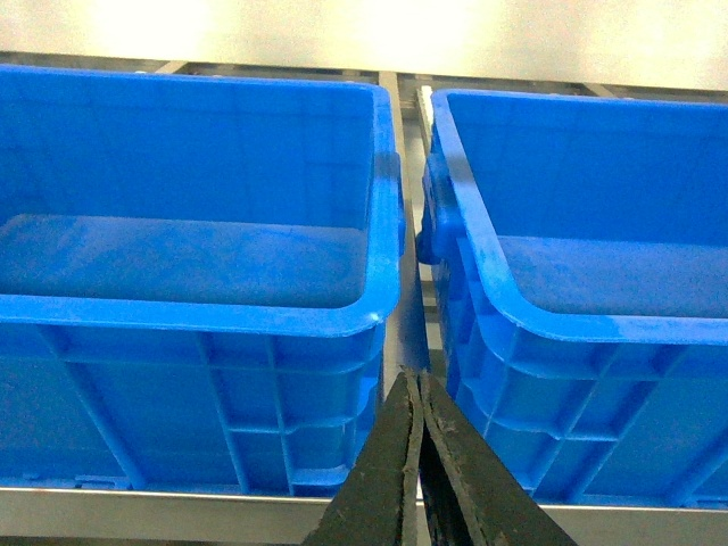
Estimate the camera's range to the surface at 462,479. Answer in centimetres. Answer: around 6.8 cm
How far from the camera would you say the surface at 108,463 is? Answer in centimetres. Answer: around 25.5 cm
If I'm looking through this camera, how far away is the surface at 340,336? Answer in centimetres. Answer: around 17.5 cm
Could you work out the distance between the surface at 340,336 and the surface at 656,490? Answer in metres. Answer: around 0.232 m
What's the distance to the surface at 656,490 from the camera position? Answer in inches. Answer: around 10.7 in
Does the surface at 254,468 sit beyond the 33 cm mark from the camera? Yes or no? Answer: no
